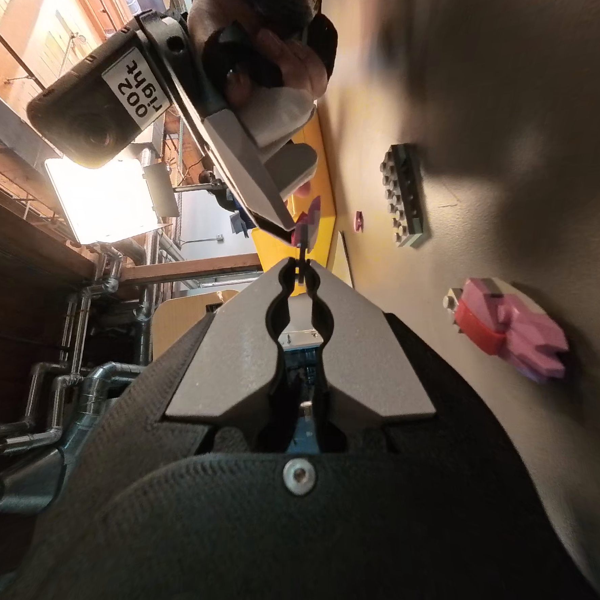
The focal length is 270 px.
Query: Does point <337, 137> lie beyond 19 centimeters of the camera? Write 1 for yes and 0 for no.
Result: 1
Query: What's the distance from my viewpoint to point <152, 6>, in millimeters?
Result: approximately 4291 millimeters
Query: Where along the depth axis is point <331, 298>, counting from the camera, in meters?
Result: approximately 0.104 meters
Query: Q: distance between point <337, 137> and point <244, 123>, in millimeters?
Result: approximately 169 millimeters
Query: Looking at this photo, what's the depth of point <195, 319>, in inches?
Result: approximately 22.6 inches
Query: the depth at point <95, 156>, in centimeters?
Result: approximately 18.5 centimeters
